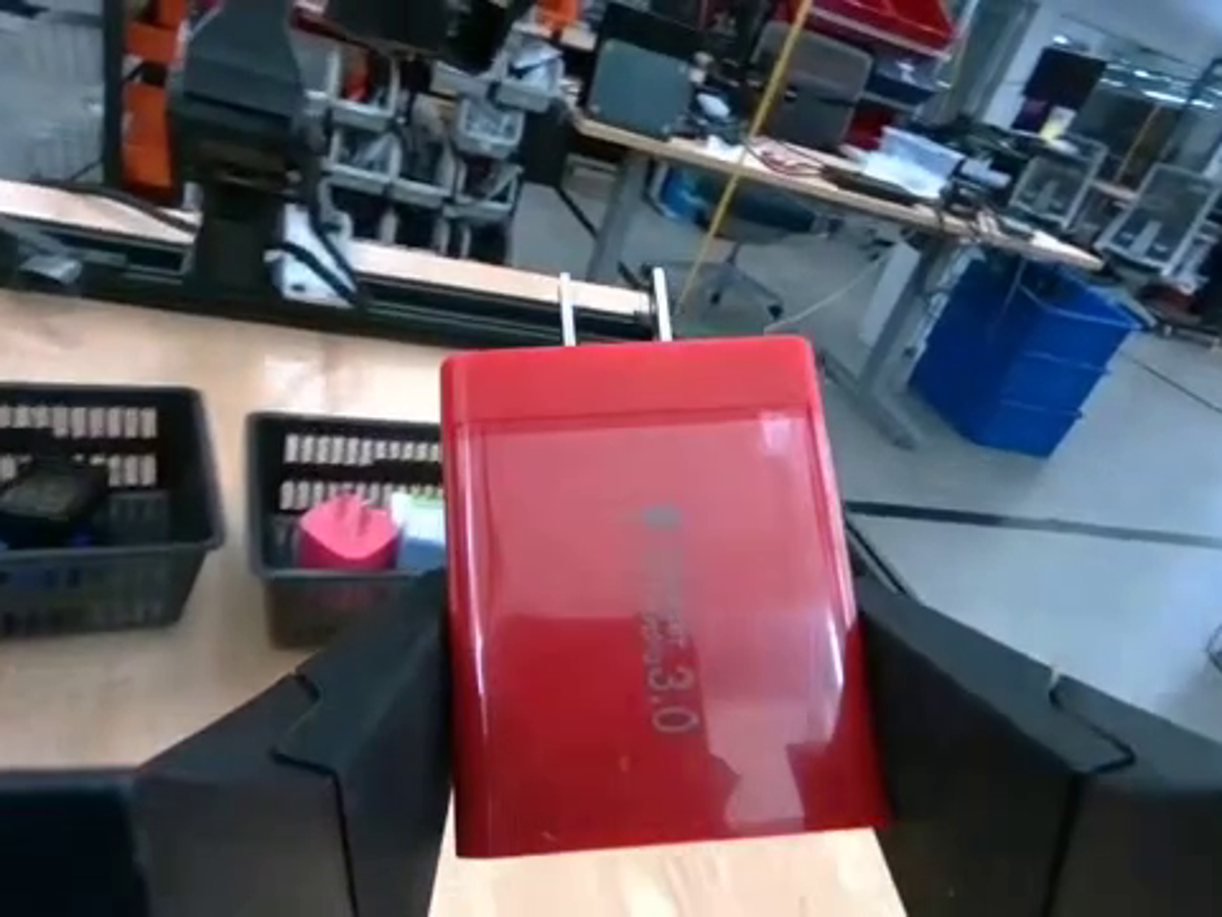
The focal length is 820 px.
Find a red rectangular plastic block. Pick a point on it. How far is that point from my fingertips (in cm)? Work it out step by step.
Where the fingertips would meet: at (644, 603), depth ~ 10.9 cm
Red rectangular plastic block: at (658, 663), depth ~ 8.8 cm
Forward = object depth - fingertip depth = 8.8 - 10.9 = -2.1 cm
Right of the fingertips ~ -0.1 cm
Down from the fingertips ~ 0.3 cm
Total distance = sqrt(forward**2 + right**2 + down**2) = sqrt((-2.1)**2 + (-0.1)**2 + 0.3**2) = 2.1 cm
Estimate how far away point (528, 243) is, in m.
3.131
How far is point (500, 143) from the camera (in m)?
1.906
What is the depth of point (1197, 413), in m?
4.191
